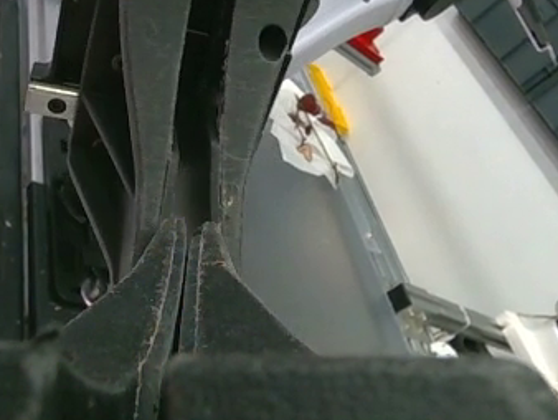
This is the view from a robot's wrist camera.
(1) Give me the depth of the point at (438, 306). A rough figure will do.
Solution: approximately 0.90 m
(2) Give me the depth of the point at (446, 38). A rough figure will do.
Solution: approximately 2.80 m
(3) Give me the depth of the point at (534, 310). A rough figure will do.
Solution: approximately 2.26 m
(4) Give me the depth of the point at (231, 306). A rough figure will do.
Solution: approximately 0.10 m
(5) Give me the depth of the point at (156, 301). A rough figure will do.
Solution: approximately 0.10 m
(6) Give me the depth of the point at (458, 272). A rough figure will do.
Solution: approximately 2.45 m
